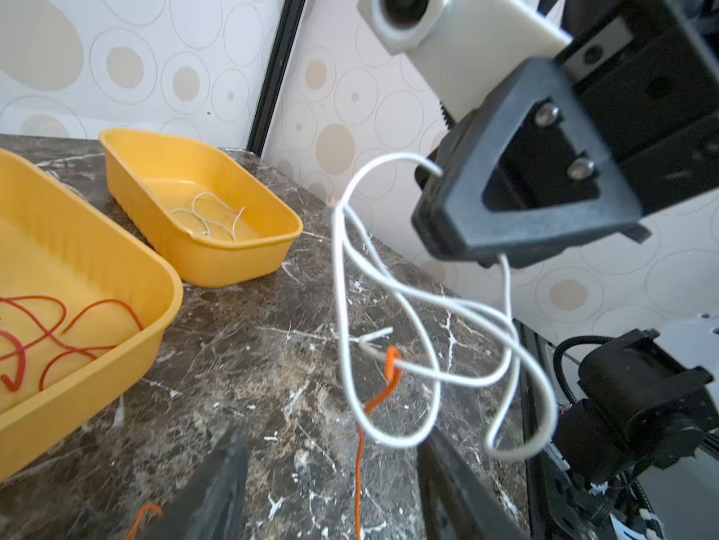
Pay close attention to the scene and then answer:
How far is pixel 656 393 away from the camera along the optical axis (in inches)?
11.05

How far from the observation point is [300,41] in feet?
2.226

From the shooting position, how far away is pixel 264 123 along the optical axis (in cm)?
73.8

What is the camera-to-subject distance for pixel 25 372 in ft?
0.566

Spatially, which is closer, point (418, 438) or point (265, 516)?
point (418, 438)

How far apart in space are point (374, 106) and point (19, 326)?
25.48 inches

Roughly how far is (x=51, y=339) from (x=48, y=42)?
427mm

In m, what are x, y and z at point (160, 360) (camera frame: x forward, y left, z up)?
(0.225, 0.158, -0.067)

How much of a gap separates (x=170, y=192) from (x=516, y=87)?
1.437 ft

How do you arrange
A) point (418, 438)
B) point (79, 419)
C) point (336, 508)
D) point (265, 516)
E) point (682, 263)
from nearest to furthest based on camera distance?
point (418, 438)
point (79, 419)
point (265, 516)
point (336, 508)
point (682, 263)

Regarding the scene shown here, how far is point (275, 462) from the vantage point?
21.2 centimetres

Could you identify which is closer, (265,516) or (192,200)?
(265,516)

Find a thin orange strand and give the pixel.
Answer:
(391, 369)

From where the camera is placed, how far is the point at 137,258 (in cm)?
21.6

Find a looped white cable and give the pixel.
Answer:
(392,158)

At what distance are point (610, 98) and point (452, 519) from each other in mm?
136

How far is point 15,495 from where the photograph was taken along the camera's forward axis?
13.7cm

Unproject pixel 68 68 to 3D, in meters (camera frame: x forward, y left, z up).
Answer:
(0.399, 0.422, 0.273)

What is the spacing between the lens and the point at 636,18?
0.111m
